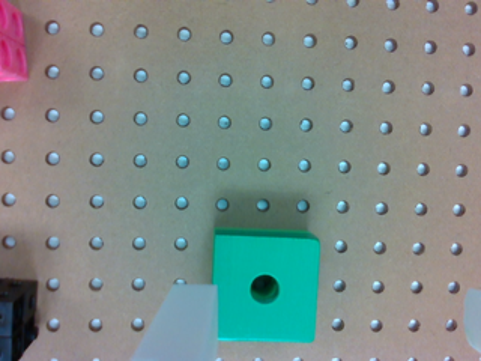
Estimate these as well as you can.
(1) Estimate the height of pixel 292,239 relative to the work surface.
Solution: 0.030 m.
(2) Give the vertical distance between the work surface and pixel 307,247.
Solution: 0.031 m.
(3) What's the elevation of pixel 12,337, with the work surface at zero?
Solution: 0.036 m.
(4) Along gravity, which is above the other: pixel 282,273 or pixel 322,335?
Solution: Pixel 282,273.
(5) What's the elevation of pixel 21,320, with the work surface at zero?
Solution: 0.023 m.
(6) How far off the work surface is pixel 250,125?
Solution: 0.000 m.
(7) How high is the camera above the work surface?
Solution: 0.283 m.
